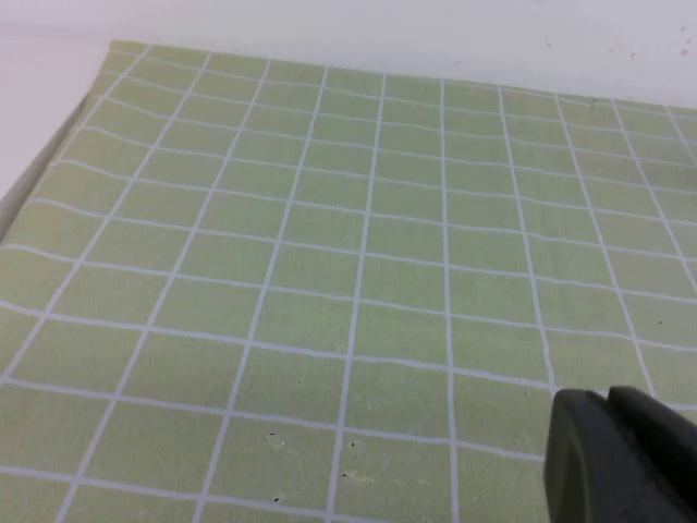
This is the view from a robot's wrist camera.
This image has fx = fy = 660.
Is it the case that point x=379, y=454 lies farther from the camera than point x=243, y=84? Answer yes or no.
No.
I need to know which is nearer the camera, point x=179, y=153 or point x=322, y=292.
point x=322, y=292
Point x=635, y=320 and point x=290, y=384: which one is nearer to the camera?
point x=290, y=384
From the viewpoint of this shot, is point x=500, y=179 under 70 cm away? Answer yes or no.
Yes.
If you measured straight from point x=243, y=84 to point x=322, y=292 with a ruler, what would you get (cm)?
21.9
